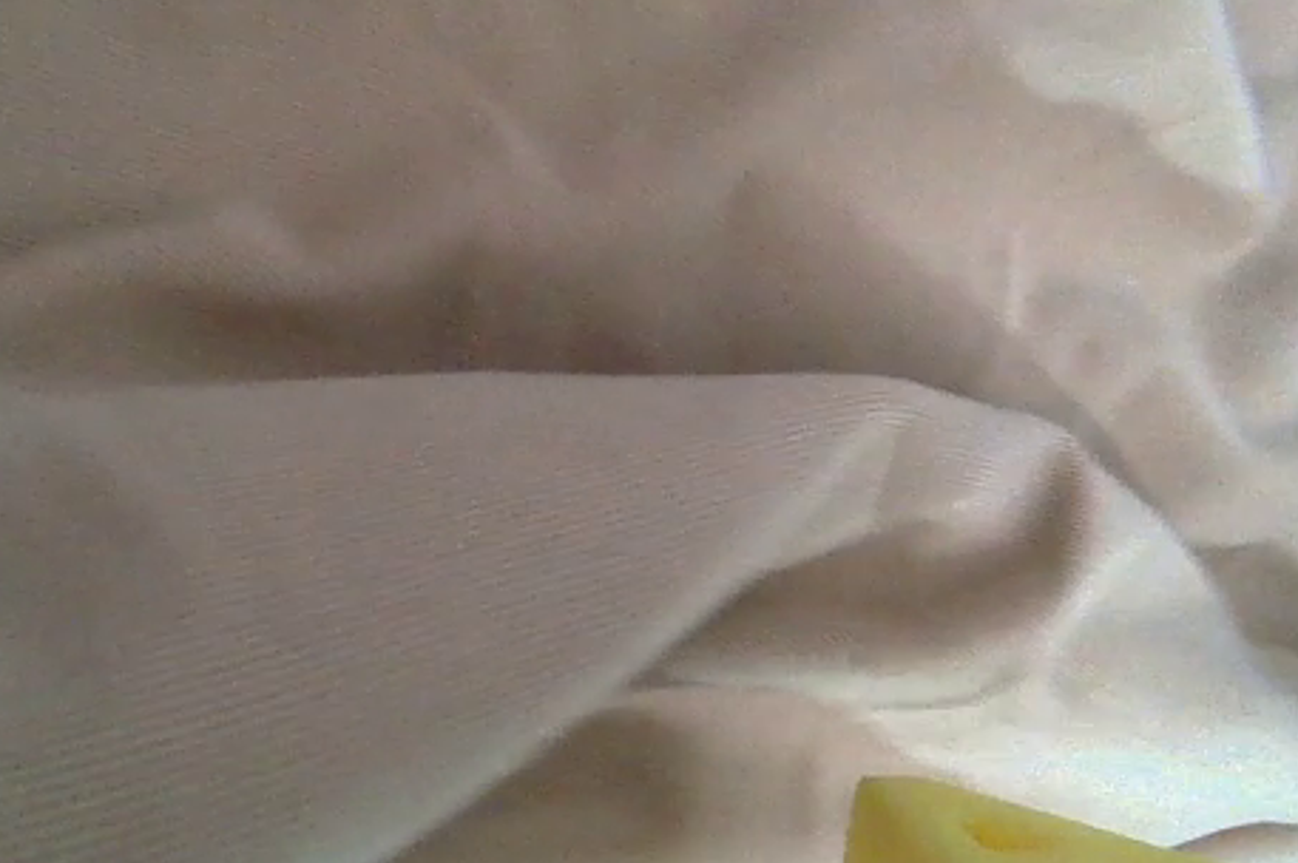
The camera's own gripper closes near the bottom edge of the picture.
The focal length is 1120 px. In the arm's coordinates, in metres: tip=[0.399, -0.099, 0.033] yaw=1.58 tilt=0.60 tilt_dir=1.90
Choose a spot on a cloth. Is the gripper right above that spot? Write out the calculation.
Cloth: at (566, 305)
Going straight down, the gripper lands at: (404, 740)
Offset right in the image ≈ 0.018 m
Offset up in the image ≈ 0.041 m
Image right, in the arm's axes = (cos(yaw), sin(yaw)) = (cos(1.58), sin(1.58)) = (-0.009, 1.000)
Image up, in the arm's axes = (-sin(yaw), cos(yaw)) = (-1.000, -0.009)
Move = offset right × image right + offset up × image up = 0.018 × (-0.009, 1.000) + 0.041 × (-1.000, -0.009) = (-0.041, 0.018) m
Goal = tip + move = (0.399, -0.099) + (-0.041, 0.018) = (0.358, -0.081) m
Distance to move = √((-0.041)² + 0.018²) = 0.045 m
Lined up (within 0.02 m)? 0.045 ≥ 0.02, so no
